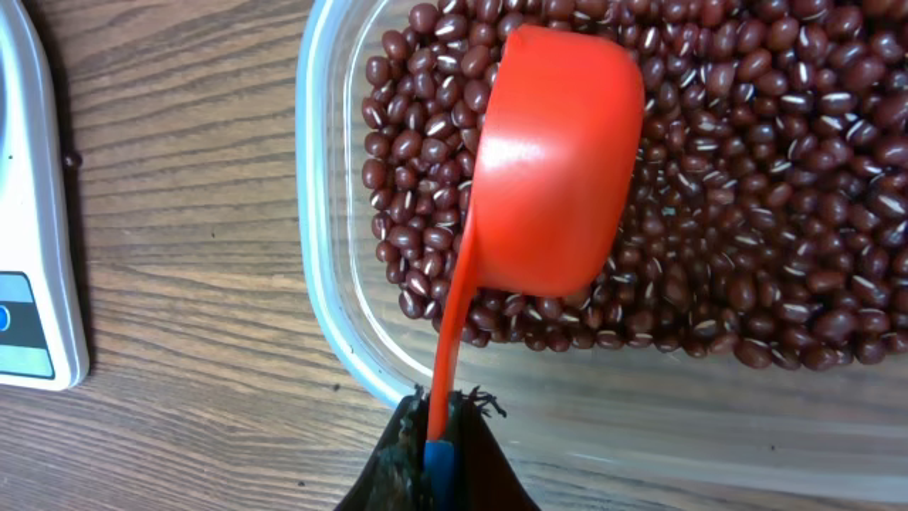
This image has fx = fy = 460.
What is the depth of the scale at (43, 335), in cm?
22.3
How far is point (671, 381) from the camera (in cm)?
15.5
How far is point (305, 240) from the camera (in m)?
0.105
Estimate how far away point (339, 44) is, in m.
0.101
